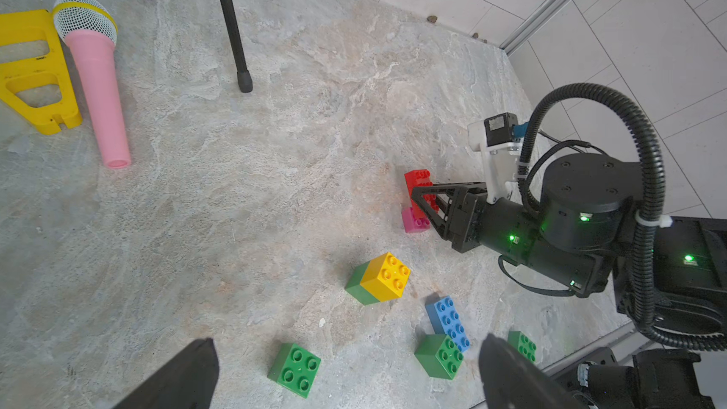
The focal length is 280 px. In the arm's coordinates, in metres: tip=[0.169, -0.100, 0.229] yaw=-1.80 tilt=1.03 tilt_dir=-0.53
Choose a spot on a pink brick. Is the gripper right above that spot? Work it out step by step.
Pink brick: pixel (414, 221)
Spot straight below the gripper: (247, 348)
Gap right in the image ≈ 0.195 m
Gap up in the image ≈ 0.144 m
Image right, in the arm's axes = (cos(yaw), sin(yaw)) = (cos(-1.80), sin(-1.80)) = (-0.227, -0.974)
Image up, in the arm's axes = (-sin(yaw), cos(yaw)) = (0.974, -0.227)
Move = gap right × image right + gap up × image up = 0.195 × (-0.227, -0.974) + 0.144 × (0.974, -0.227) = (0.096, -0.223) m
New position = tip + move = (0.169, -0.100) + (0.096, -0.223) = (0.265, -0.323) m
Length of the move = √(0.096² + (-0.223)²) = 0.243 m
Lined up (within 0.02 m)? 0.243 ≥ 0.02, so no
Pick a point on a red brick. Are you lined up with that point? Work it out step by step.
Red brick: pixel (418, 180)
Spot straight below the gripper: (247, 348)
Gap right in the image ≈ 0.203 m
Gap up in the image ≈ 0.202 m
Image right, in the arm's axes = (cos(yaw), sin(yaw)) = (cos(-1.80), sin(-1.80)) = (-0.227, -0.974)
Image up, in the arm's axes = (-sin(yaw), cos(yaw)) = (0.974, -0.227)
Move = gap right × image right + gap up × image up = 0.203 × (-0.227, -0.974) + 0.202 × (0.974, -0.227) = (0.151, -0.244) m
New position = tip + move = (0.169, -0.100) + (0.151, -0.244) = (0.320, -0.344) m
Length of the move = √(0.151² + (-0.244)²) = 0.287 m
Lined up (within 0.02 m)? 0.287 ≥ 0.02, so no
